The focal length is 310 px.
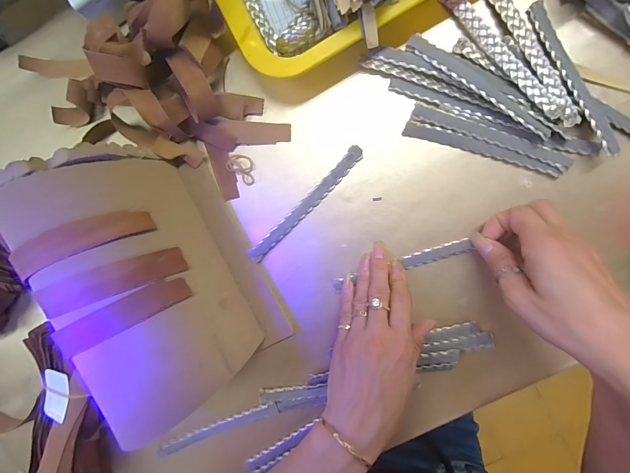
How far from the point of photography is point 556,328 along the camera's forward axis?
0.675 ft

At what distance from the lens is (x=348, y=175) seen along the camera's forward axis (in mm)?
291

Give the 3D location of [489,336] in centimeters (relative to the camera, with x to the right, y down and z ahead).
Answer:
(16.0, 9.2, 28.7)

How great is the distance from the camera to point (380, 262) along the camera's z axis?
0.28m

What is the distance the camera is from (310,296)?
30.3 centimetres

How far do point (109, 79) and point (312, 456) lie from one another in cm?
33.9

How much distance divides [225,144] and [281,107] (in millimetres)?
62

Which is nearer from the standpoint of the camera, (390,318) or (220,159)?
(390,318)

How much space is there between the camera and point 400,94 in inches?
10.96

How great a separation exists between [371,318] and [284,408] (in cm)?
14.0

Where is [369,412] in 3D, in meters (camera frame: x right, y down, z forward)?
(0.041, 0.132, 0.234)

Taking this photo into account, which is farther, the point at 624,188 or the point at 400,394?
the point at 624,188

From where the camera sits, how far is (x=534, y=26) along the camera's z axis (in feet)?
0.86

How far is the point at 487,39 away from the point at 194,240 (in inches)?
11.69

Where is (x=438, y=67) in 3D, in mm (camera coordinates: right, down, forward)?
(104, -141, 262)

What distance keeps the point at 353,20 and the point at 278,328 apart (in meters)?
0.27

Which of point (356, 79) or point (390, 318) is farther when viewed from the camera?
point (356, 79)

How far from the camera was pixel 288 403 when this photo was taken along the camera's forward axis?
1.019 ft

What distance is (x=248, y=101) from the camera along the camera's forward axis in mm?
284

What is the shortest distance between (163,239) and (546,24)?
14.06 inches

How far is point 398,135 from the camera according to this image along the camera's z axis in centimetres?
28.4
